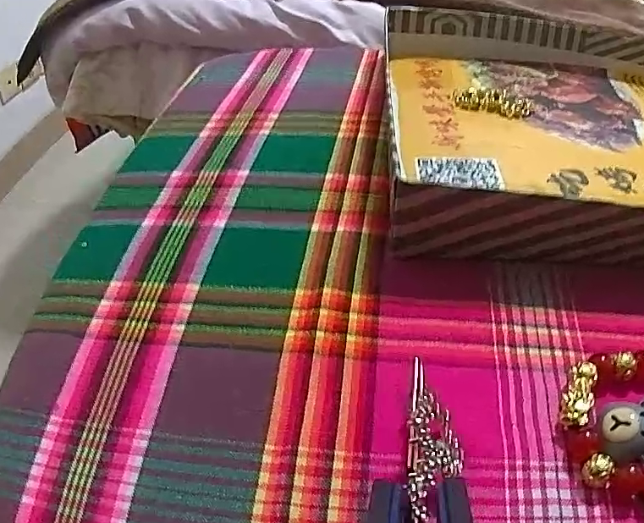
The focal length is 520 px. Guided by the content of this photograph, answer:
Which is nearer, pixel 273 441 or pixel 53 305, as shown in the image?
pixel 273 441

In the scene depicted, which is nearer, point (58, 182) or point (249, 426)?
point (249, 426)

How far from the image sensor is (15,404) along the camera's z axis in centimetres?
15.8

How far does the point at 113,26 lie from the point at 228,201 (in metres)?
0.538

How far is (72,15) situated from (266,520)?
0.760m

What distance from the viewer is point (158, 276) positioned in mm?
198

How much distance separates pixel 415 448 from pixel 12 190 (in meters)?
1.469

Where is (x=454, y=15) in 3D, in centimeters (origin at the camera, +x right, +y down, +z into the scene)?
(8.4, -18.0, 33.6)

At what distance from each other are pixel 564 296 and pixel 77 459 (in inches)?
7.05

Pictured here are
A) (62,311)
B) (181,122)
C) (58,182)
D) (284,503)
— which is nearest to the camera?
(284,503)

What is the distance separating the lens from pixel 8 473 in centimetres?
13.9

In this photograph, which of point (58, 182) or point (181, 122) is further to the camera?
point (58, 182)

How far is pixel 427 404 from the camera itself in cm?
14.7

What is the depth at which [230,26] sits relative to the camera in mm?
600

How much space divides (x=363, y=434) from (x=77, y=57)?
0.715 m

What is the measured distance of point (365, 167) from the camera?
0.246 meters

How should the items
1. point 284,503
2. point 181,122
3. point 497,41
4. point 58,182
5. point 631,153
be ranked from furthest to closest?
point 58,182
point 497,41
point 181,122
point 631,153
point 284,503

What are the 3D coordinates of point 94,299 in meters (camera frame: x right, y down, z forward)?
(-0.091, 0.011, 0.192)

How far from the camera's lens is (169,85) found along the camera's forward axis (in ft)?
2.131

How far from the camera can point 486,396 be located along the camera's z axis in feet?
0.493

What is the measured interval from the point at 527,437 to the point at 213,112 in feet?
0.814

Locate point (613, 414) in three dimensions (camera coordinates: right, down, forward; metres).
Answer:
(0.084, 0.043, 0.129)

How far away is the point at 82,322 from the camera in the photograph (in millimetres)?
184
